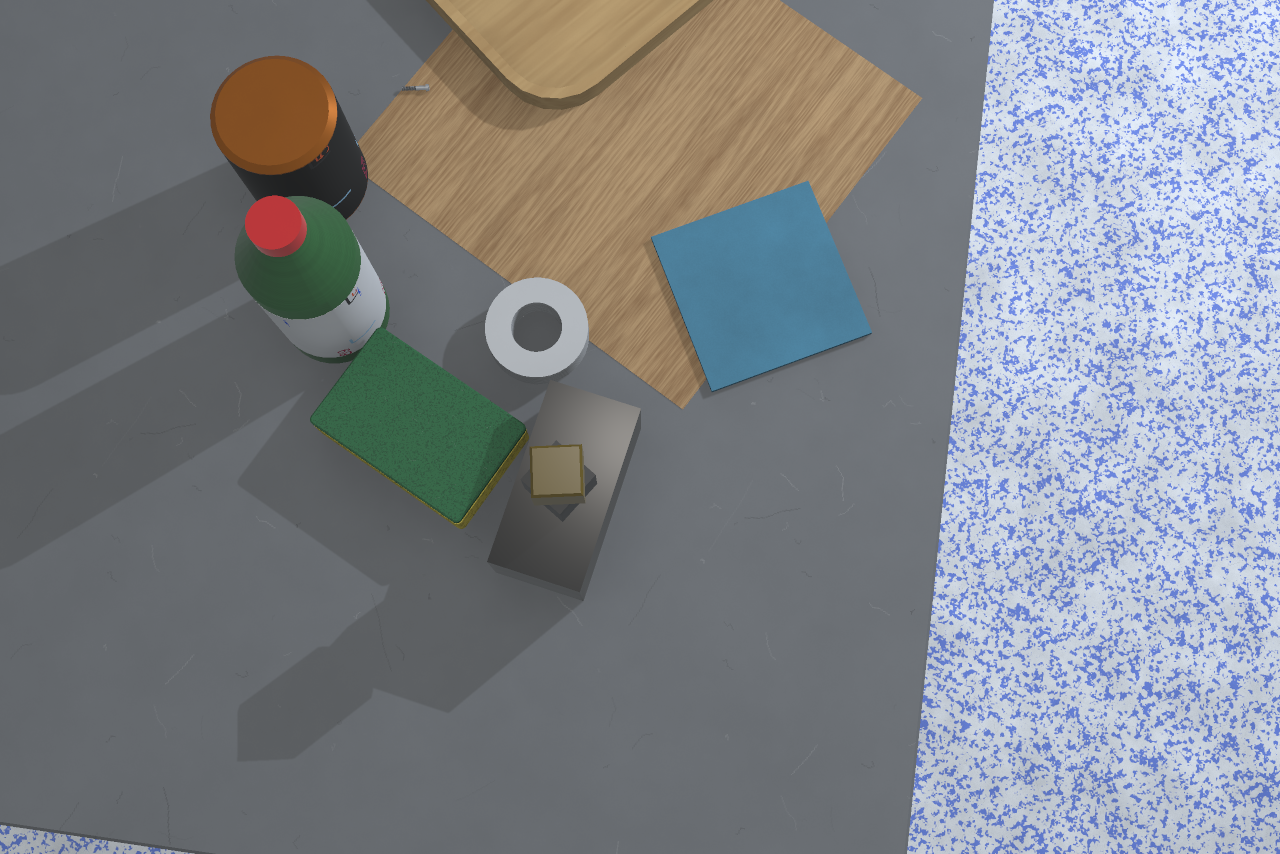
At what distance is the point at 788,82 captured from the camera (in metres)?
1.00

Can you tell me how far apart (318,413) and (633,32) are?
32.7 cm

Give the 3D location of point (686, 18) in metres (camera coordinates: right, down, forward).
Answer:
(0.031, -0.270, 1.005)

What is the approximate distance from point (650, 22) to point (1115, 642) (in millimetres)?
921

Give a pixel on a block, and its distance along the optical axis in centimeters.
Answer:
(582, 534), 88.5 centimeters

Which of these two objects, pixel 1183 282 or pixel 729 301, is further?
pixel 1183 282

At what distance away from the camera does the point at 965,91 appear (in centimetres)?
100.1

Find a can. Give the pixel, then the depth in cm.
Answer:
(288, 134), 87.8 cm

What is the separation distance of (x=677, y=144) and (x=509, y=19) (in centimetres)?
14.1

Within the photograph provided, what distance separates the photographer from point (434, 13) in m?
1.01

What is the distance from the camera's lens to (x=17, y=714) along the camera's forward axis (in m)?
0.92

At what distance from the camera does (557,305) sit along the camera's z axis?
95.1cm

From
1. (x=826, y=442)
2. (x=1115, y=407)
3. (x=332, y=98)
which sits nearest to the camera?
(x=332, y=98)

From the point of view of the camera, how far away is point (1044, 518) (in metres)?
1.63

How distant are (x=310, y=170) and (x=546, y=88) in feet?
0.58

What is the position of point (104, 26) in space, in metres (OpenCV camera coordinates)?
(-0.356, -0.267, 1.012)

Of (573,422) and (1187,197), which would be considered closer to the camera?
(573,422)

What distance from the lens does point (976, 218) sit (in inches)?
67.00

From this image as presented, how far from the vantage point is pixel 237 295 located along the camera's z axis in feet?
3.19
